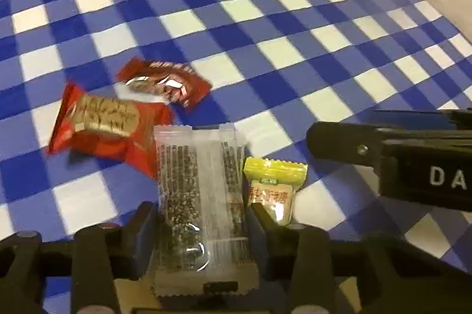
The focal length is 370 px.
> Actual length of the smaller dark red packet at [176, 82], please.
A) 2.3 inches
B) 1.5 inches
A) 2.3 inches
